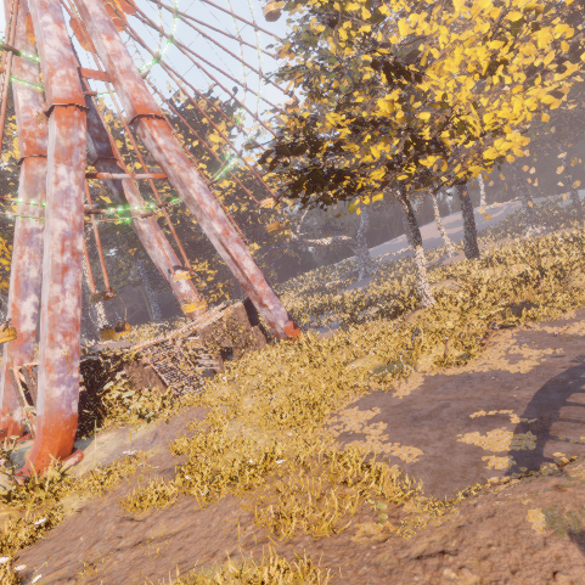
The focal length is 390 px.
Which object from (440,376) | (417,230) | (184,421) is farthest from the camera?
(417,230)

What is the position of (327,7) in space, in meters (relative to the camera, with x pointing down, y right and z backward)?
(-12.44, 1.54, -17.86)

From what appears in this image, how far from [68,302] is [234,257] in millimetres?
9863

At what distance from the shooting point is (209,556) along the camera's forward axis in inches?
285

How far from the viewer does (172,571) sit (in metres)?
7.13

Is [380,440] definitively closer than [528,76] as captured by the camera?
Yes

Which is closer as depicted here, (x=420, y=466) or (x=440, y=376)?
(x=420, y=466)

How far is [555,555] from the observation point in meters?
5.23

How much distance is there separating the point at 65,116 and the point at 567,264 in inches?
1119

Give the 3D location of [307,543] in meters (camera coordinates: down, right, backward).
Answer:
(4.72, 0.27, -7.05)

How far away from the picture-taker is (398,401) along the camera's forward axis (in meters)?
13.4

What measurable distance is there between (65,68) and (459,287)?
26.3m

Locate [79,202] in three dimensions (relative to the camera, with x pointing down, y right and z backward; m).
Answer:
(-4.09, -9.85, -18.13)

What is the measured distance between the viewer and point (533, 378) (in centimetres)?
1230

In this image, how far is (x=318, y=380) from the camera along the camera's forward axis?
17.2 m

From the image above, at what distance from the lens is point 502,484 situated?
7.36 meters

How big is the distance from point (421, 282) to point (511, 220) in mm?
58171

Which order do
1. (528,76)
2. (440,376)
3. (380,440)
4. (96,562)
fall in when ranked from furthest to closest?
1. (528,76)
2. (440,376)
3. (380,440)
4. (96,562)

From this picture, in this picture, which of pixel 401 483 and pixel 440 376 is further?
pixel 440 376

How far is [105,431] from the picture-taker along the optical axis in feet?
57.7

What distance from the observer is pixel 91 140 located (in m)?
25.5

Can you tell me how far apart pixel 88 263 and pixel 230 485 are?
18011 mm

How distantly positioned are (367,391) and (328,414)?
86.6 inches
